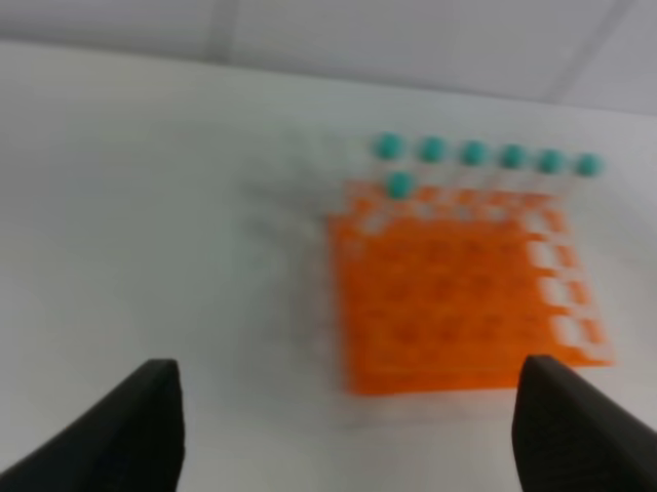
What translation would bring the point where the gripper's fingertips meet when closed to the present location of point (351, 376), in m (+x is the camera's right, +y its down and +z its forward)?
(0.010, 0.066, 0.350)

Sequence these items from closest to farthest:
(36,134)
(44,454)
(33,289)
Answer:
1. (44,454)
2. (33,289)
3. (36,134)

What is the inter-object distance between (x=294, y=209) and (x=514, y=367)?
22.3 cm

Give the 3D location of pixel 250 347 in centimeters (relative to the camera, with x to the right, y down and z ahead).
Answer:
(-6.2, 7.3, 46.1)

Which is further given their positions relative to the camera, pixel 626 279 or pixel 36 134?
pixel 626 279

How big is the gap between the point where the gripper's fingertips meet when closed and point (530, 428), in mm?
34

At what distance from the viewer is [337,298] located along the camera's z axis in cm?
50.7

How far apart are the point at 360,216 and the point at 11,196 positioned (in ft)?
0.889

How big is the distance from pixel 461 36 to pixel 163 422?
2.001ft

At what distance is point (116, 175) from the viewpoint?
1.657ft

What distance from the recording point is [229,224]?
51.3cm

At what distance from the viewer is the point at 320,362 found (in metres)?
0.473

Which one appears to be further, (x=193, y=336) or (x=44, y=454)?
(x=193, y=336)

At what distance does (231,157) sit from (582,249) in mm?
358

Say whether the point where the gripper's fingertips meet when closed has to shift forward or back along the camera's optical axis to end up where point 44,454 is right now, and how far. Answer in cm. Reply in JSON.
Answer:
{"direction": "back", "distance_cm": 3.7}

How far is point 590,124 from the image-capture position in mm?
747

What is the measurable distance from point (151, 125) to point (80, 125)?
56 millimetres

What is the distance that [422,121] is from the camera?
65.7cm

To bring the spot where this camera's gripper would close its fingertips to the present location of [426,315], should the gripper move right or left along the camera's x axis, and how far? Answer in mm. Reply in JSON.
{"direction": "right", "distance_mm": 67}

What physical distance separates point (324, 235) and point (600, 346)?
0.269 metres

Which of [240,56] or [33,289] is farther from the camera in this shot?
[240,56]

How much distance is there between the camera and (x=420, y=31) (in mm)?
628

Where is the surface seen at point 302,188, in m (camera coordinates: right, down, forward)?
(-0.029, -0.056, 0.557)

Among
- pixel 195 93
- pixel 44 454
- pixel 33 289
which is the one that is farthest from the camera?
pixel 195 93

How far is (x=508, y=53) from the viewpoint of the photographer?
673mm

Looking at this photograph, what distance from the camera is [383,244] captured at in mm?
502

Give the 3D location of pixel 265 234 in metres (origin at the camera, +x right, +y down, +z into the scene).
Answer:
(-0.058, -0.013, 0.519)
